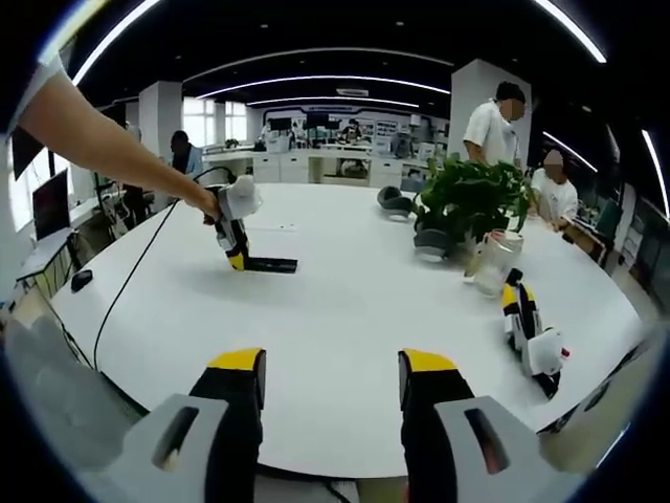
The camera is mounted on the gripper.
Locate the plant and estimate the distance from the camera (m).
x=471, y=199, 0.5 m

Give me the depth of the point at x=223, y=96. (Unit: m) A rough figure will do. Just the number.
3.0

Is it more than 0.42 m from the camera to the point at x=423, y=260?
yes

